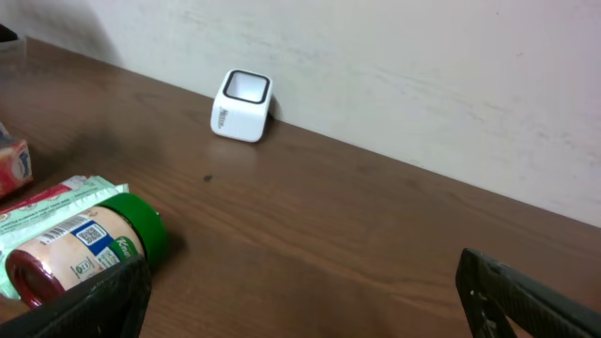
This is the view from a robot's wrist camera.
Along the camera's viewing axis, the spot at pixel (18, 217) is 0.251 meters out.
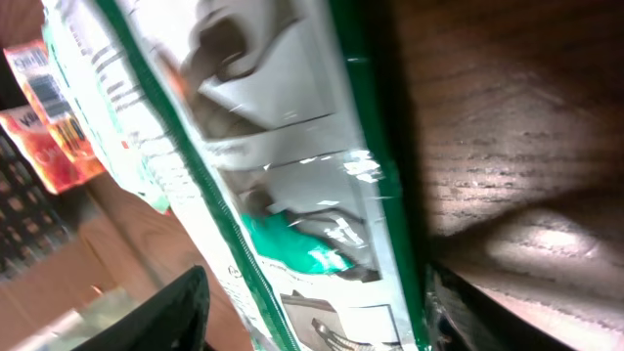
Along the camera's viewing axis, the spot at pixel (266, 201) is 0.100 meters out.
